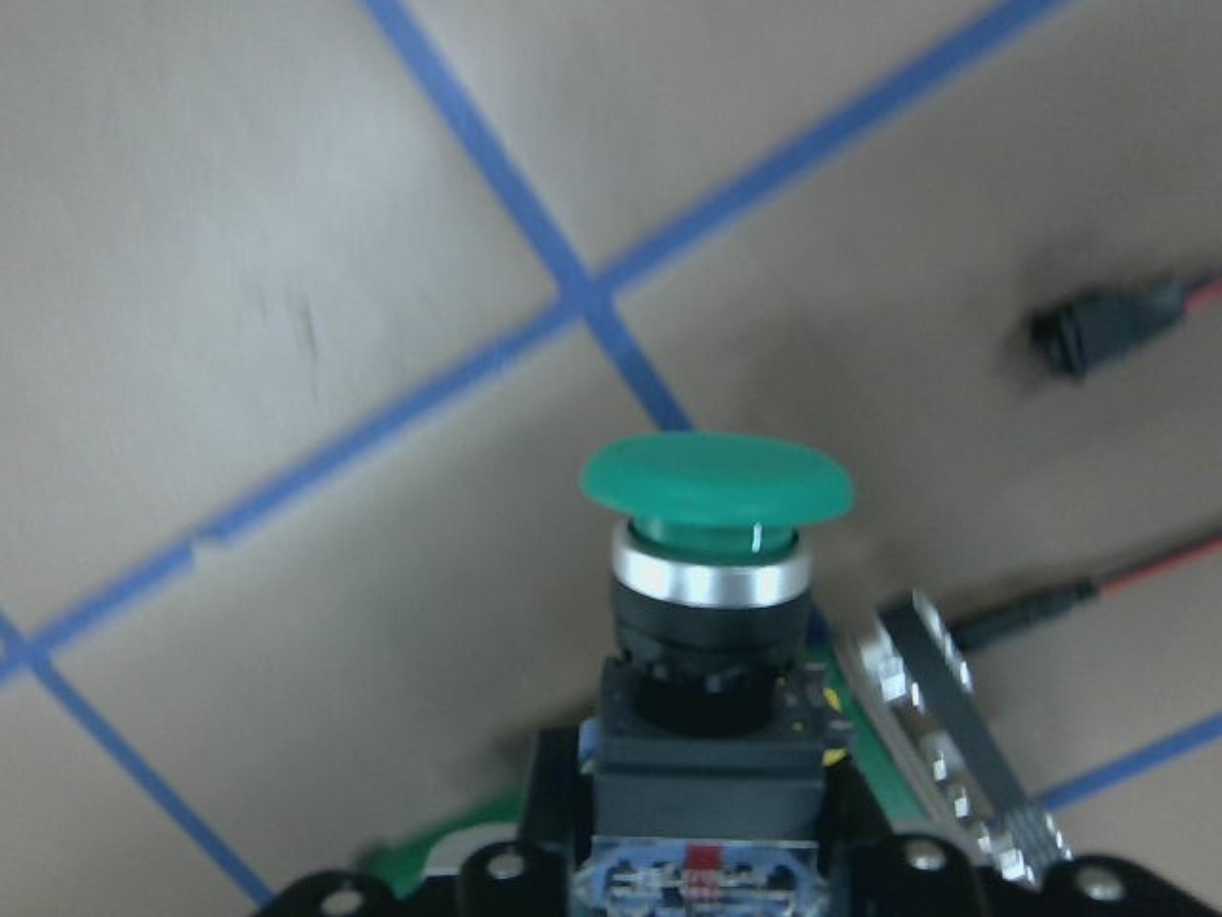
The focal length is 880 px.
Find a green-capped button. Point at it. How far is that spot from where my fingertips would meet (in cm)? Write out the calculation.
Where the fingertips would meet: pixel (684, 778), depth: about 16.0 cm
Green-capped button: pixel (711, 497), depth: about 13.5 cm
Ahead = object depth - fingertip depth = 13.5 - 16.0 = -2.5 cm
Right of the fingertips: about 0.2 cm
Down from the fingertips: about -5.2 cm
Distance = sqrt(ahead^2 + right^2 + down^2) = sqrt((-2.5)^2 + 0.2^2 + (-5.2)^2) = 5.8 cm
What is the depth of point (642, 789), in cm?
13.0
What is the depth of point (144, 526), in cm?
29.9
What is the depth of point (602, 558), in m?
0.286
